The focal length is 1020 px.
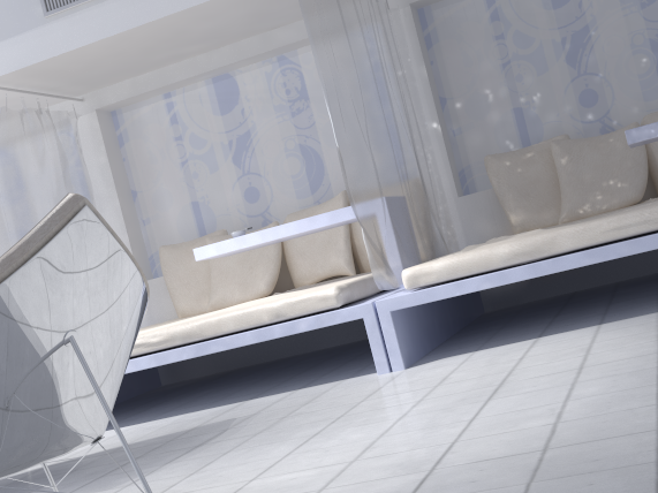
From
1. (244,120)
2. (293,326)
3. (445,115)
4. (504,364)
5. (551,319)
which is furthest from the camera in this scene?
(244,120)

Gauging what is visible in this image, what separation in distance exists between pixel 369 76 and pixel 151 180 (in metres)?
2.45

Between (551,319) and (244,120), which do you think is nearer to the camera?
(551,319)

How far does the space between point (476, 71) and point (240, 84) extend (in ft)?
5.06

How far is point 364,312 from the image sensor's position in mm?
4196

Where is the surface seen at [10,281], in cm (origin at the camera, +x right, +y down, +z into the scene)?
(-63, 7, 203)

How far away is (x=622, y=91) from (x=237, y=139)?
2.43 meters

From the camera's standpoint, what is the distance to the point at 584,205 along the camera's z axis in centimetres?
560

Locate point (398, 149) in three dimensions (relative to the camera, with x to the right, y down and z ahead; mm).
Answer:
(357, -501, 5304)

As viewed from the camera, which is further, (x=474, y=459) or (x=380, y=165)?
(x=380, y=165)

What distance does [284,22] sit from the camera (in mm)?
6286

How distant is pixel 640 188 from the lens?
549 cm

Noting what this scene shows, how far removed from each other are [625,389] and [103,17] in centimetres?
401

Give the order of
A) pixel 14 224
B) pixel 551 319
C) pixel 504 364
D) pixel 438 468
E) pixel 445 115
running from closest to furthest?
pixel 438 468
pixel 504 364
pixel 551 319
pixel 14 224
pixel 445 115

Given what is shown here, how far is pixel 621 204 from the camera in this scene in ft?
18.1

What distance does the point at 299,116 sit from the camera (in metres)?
6.58

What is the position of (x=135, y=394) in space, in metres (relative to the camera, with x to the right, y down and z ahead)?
(-1.22, 0.93, 6.40)

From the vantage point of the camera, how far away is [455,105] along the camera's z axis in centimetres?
627

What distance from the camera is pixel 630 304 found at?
175 inches

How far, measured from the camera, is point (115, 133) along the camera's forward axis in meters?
6.99

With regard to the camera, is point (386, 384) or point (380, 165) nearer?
point (386, 384)

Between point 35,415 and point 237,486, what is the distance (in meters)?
0.58

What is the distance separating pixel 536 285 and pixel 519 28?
1530 millimetres
